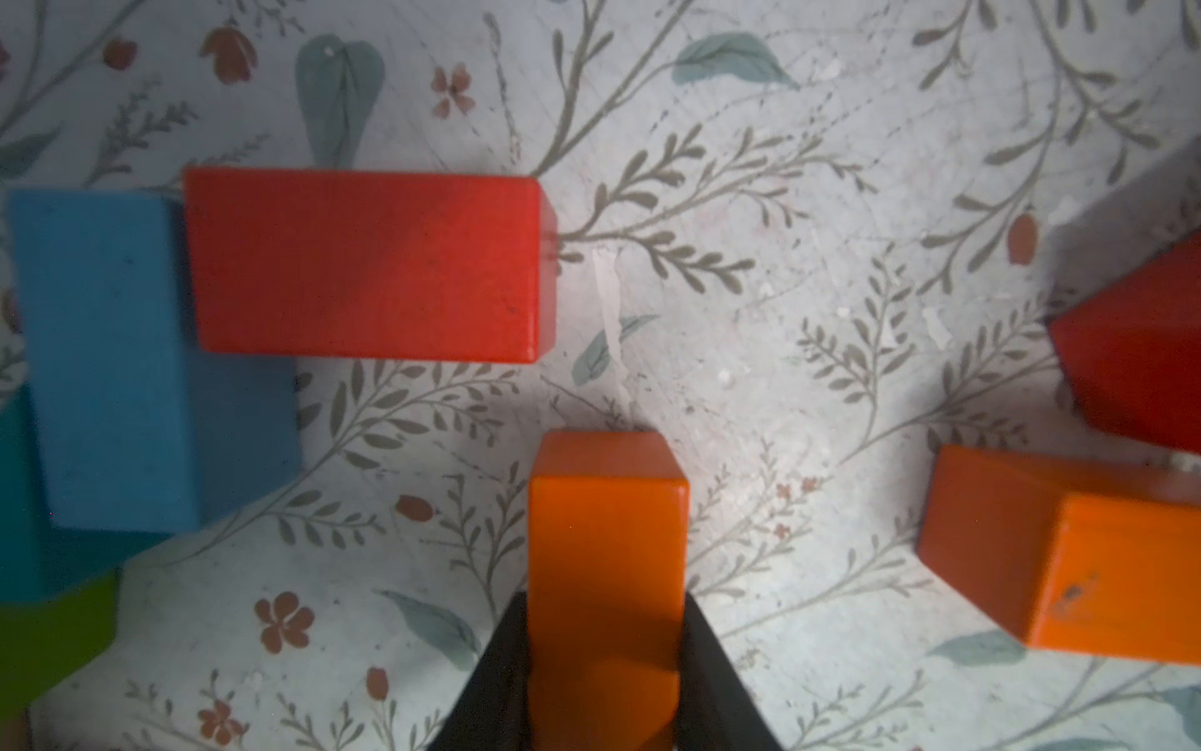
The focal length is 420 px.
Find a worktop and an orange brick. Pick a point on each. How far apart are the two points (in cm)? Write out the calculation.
Worktop: pixel (749, 364), depth ≈ 9.9 cm
Orange brick: pixel (608, 514), depth ≈ 7.4 cm
Offset across the image ≈ 4.2 cm
Depth offset = 9.9 - 7.4 = 2.5 cm
Distance = √(offset across the image² + depth offset²) = √(4.2² + 2.5²) = 4.9 cm
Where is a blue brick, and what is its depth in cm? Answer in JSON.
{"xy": [104, 364], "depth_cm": 7.2}
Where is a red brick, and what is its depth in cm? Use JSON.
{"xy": [367, 267], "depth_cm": 6.9}
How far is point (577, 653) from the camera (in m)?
0.078
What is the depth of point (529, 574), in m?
0.076
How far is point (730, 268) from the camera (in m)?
0.096
